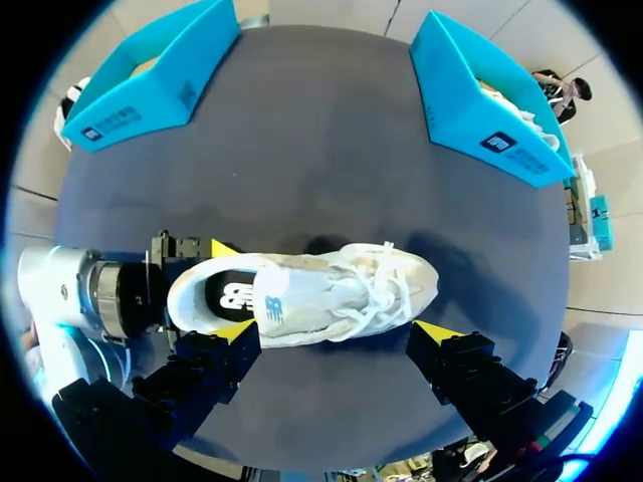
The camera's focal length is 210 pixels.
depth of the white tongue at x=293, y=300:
16.6cm
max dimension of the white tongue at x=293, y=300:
9.5cm
